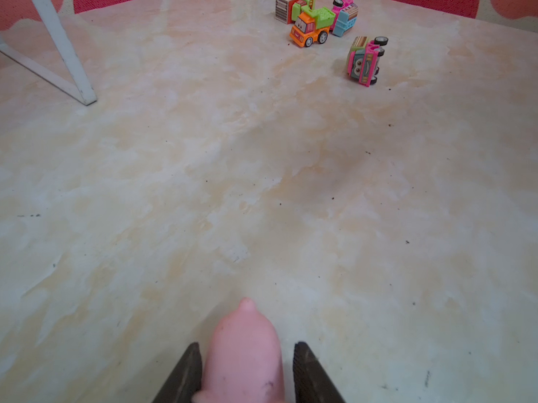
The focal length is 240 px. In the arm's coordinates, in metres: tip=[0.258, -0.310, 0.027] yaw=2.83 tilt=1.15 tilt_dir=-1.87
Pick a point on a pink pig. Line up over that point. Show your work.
Pink pig: at (239, 400)
Going straight down, the gripper lands at: (245, 354)
Gap right in the picture ≈ -0.002 m
Gap up in the picture ≈ -0.014 m
Picture right, in the arm's axes = (cos(yaw), sin(yaw)) = (cos(2.83), sin(2.83)) = (-0.952, 0.307)
Picture up, in the arm's axes = (-sin(yaw), cos(yaw)) = (-0.307, -0.952)
Move = gap right × picture right + gap up × picture up = -0.002 × (-0.952, 0.307) + (-0.014) × (-0.307, -0.952) = (0.006, 0.013) m
New position = tip + move = (0.258, -0.310) + (0.006, 0.013) = (0.264, -0.297) m
Length of the move = √(0.006² + 0.013²) = 0.014 m
Lined up already (within 0.02 m)? 0.014 < 0.02, so yes
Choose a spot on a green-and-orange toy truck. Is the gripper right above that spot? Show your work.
Green-and-orange toy truck: at (312, 20)
Going straight down, the gripper lands at: (245, 354)
Gap right in the picture ≈ 0.081 m
Gap up in the picture ≈ 0.333 m
Picture right, in the arm's axes = (cos(yaw), sin(yaw)) = (cos(2.83), sin(2.83)) = (-0.952, 0.307)
Picture up, in the arm's axes = (-sin(yaw), cos(yaw)) = (-0.307, -0.952)
Move = gap right × picture right + gap up × picture up = 0.081 × (-0.952, 0.307) + 0.333 × (-0.307, -0.952) = (-0.179, -0.292) m
New position = tip + move = (0.258, -0.310) + (-0.179, -0.292) = (0.079, -0.602) m
Length of the move = √((-0.179)² + (-0.292)²) = 0.342 m
Lined up (within 0.02 m)? 0.342 ≥ 0.02, so no
